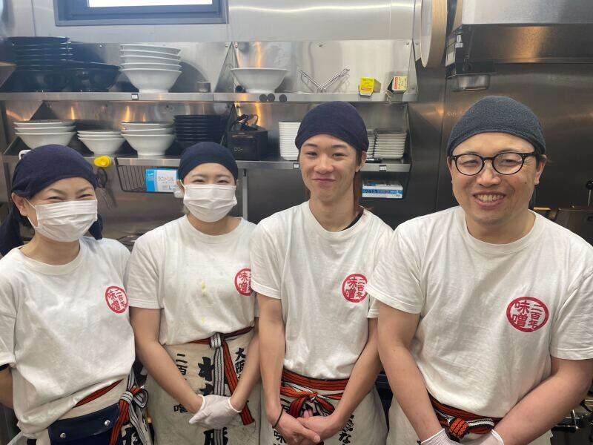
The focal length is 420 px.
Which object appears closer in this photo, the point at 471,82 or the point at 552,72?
the point at 471,82

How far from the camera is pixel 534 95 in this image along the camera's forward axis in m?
2.36

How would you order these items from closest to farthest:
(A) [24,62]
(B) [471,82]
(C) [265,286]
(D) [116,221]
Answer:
(C) [265,286] → (B) [471,82] → (A) [24,62] → (D) [116,221]

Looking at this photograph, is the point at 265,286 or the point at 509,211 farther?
the point at 265,286

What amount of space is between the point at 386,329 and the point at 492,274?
1.15ft

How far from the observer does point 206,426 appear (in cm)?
160

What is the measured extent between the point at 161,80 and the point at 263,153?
0.65 m

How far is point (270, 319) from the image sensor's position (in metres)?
1.52

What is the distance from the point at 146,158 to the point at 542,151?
1.91 meters

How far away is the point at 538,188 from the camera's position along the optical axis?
2439 mm

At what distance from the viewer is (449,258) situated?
122 centimetres

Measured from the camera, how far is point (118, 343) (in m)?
1.49

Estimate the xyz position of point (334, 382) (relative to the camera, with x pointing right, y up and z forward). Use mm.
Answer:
(133, -556, 1472)

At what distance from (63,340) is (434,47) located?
5.75ft

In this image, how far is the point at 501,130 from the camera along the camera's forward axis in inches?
41.9

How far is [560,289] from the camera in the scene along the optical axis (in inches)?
44.4

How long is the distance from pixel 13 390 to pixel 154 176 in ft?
3.93

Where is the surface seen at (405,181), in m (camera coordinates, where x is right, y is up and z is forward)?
(0.62, 0.23, 2.41)

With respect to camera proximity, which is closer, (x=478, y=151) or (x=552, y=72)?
(x=478, y=151)

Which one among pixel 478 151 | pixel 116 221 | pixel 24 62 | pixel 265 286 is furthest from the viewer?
pixel 116 221

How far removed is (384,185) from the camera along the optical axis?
7.41 feet

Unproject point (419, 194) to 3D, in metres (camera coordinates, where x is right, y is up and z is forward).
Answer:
(0.76, 0.17, 2.60)

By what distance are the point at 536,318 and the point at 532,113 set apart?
547mm
